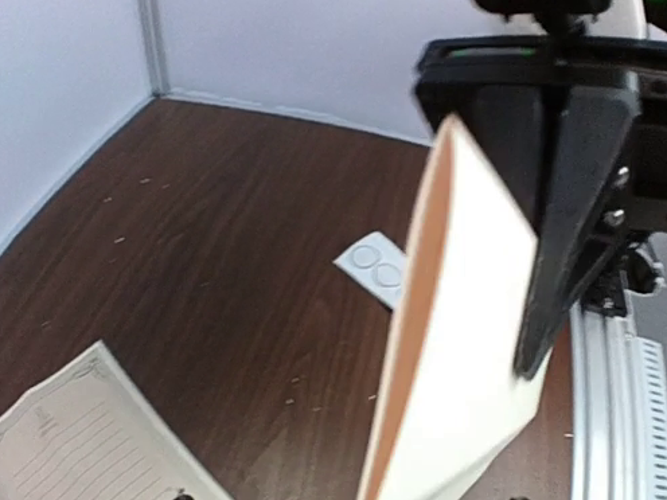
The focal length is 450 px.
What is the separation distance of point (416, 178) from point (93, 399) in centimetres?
48.4

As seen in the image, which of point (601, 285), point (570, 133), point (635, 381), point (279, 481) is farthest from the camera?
point (601, 285)

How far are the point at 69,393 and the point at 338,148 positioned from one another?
1.564 ft

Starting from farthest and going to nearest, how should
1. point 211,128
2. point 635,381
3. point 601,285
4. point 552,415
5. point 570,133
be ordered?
point 211,128
point 601,285
point 635,381
point 552,415
point 570,133

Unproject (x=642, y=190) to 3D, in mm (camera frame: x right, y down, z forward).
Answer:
(105, -23, 130)

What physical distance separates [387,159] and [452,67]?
0.512 metres

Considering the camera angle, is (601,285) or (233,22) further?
(233,22)

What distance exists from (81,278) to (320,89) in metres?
0.475

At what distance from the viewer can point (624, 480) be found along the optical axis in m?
0.334

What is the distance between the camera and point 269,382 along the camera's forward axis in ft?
1.307

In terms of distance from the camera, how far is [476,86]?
0.128 meters

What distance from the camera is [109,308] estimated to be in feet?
1.448

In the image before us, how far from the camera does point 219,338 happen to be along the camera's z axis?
426mm

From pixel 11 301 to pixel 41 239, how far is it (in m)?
0.098

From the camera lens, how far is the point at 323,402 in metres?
0.388

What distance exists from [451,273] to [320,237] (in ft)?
1.509

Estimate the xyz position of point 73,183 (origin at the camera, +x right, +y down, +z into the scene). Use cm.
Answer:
(-37.5, -10.3, 58.0)

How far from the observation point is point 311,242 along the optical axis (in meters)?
0.521

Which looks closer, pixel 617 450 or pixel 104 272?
pixel 617 450

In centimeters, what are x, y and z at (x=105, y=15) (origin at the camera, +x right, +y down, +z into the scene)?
(-36.0, -37.8, 59.7)

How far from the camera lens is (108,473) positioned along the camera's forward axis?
0.322 m

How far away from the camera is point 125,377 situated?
0.388 m

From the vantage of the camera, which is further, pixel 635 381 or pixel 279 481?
pixel 635 381
